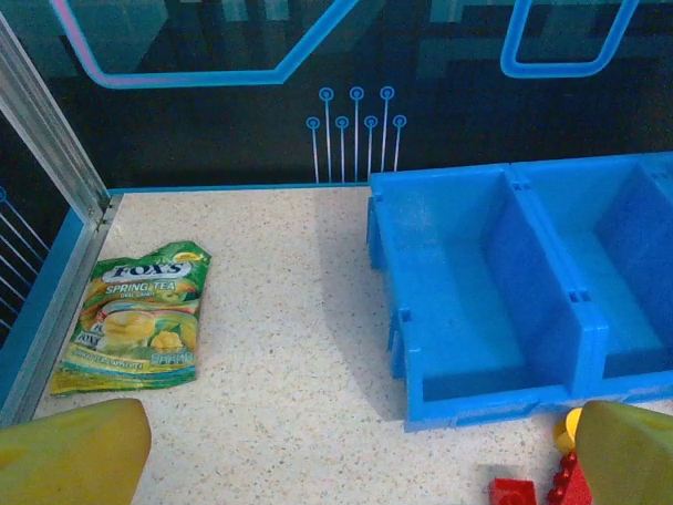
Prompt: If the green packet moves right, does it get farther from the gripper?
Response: No.

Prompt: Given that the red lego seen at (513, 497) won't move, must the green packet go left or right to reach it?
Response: Right.

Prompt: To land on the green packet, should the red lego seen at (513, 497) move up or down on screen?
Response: Up.

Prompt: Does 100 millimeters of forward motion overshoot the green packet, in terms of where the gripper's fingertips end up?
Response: No.

